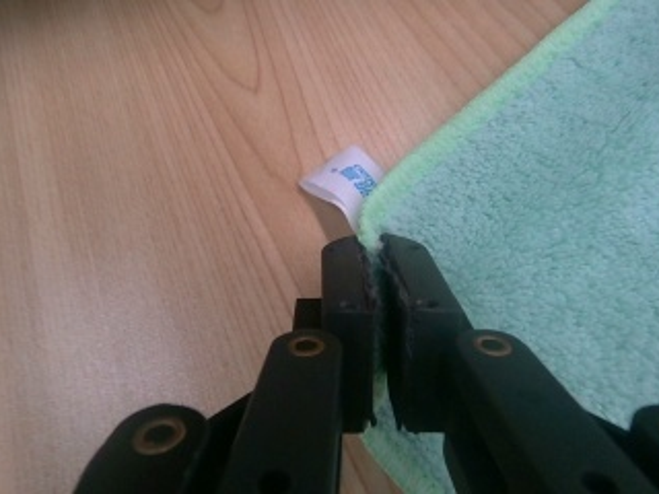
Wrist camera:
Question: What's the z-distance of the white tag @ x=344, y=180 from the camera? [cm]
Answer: About 12 centimeters.

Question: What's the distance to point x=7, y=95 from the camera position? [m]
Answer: About 0.15 meters.

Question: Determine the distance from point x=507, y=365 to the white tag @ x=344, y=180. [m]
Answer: About 0.07 meters.

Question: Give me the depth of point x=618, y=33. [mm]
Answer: About 132 millimeters.

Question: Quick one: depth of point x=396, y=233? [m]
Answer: About 0.11 meters.

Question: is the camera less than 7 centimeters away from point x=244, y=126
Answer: No.

